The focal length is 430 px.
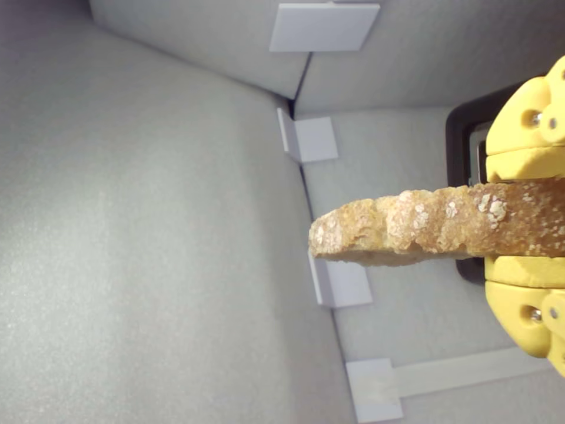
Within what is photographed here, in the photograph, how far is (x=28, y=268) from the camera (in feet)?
1.412

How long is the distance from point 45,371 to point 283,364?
26.1cm

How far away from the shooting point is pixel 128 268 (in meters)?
0.483

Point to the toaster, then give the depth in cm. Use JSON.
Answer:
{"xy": [461, 130], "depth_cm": 68.3}

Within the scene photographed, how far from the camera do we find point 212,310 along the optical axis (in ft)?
1.689

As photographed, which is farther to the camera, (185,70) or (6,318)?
(185,70)

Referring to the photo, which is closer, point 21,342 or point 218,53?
point 21,342

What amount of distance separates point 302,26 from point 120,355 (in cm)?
47.2

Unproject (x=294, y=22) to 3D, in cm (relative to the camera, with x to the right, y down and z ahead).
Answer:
(1.6, -25.2, 59.3)

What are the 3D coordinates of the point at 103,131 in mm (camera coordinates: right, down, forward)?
(-222, -101, 532)

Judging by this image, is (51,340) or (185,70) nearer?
(51,340)

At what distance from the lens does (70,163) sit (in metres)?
0.494

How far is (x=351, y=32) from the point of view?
24.65 inches

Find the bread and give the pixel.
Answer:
(452, 227)

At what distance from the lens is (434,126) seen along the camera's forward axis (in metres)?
0.822

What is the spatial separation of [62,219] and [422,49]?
1.878ft

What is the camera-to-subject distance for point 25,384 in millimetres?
392

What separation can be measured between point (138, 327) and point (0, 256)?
0.510ft

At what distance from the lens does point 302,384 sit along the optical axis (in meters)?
0.530
